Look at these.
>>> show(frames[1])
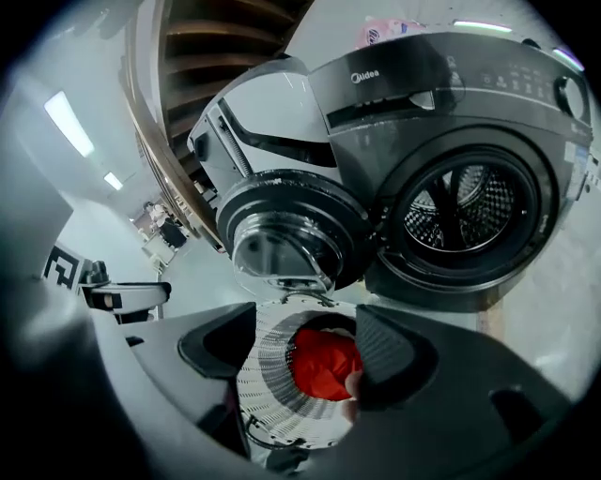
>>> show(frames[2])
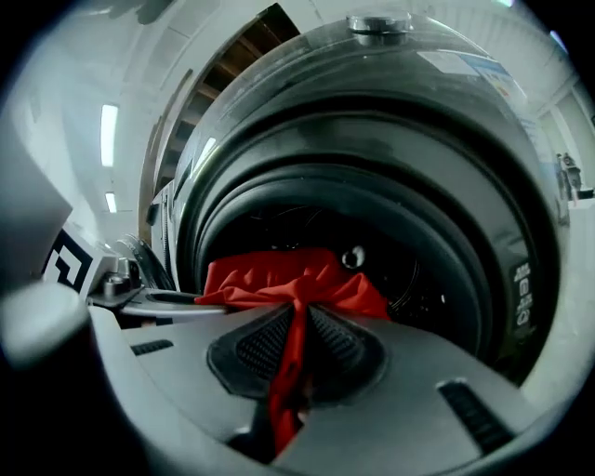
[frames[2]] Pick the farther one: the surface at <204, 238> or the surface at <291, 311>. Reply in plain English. Of the surface at <204, 238> and the surface at <291, 311>, the one farther from the camera is the surface at <204, 238>.
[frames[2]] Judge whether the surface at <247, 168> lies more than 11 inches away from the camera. nope
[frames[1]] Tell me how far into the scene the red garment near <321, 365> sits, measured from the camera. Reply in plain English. From where the picture was taken, the red garment near <321, 365> is about 16.0 inches away.
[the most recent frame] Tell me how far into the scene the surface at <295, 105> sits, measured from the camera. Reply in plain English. The depth of the surface at <295, 105> is 3.6 inches.
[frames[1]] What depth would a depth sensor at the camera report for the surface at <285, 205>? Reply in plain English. The camera depth at the surface at <285, 205> is 11.2 inches.
